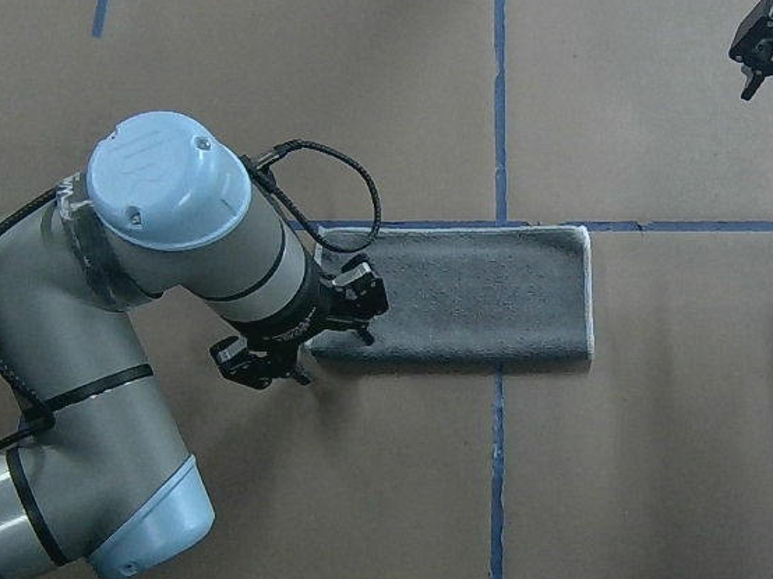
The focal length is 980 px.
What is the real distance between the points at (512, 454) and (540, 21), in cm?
44.7
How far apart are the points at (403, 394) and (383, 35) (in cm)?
37.7
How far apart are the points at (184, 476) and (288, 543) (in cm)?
23.4
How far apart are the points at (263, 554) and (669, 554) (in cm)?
32.9
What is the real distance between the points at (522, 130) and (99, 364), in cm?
50.0
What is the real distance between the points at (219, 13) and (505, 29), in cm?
28.8
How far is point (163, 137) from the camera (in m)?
0.528
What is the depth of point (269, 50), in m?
0.970
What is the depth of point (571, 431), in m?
0.827
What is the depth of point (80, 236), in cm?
54.2
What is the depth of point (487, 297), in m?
0.863
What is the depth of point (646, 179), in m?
0.917
